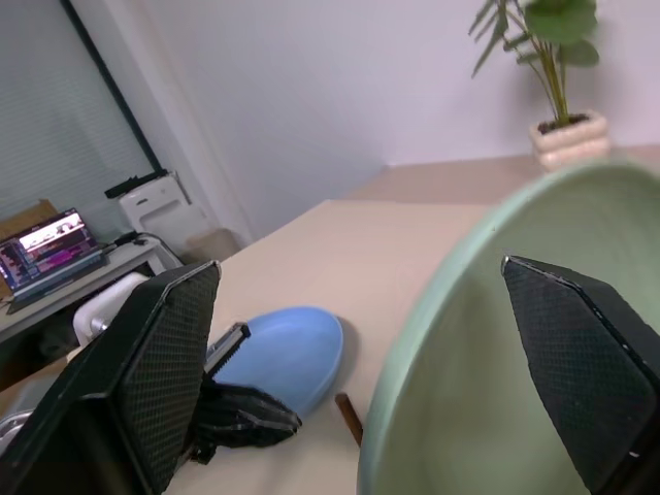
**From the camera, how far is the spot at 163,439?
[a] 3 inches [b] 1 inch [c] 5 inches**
a

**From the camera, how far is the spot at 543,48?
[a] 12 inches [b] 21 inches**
b

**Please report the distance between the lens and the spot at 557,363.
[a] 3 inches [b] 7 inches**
a

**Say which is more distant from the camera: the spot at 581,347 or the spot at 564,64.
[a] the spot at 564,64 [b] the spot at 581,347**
a

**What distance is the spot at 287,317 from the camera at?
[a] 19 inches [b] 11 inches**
a

